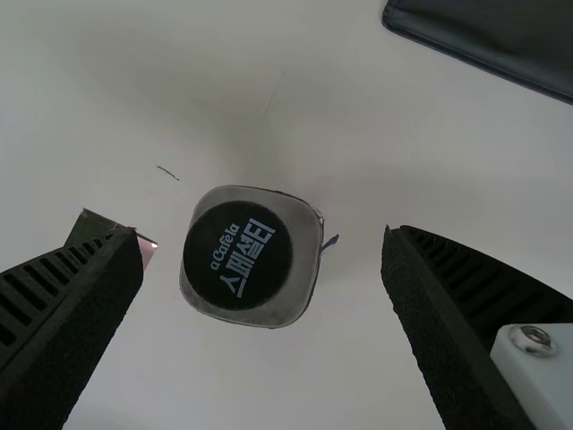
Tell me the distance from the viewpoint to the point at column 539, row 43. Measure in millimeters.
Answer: 269 millimeters from the camera.
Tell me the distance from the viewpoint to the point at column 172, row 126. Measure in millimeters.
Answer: 296 millimeters from the camera.
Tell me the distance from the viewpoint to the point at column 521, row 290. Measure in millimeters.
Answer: 78 millimeters from the camera.
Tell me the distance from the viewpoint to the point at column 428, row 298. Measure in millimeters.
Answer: 82 millimeters from the camera.
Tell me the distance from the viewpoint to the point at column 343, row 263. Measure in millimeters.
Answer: 285 millimeters from the camera.
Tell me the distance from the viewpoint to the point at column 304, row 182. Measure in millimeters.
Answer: 292 millimeters from the camera.
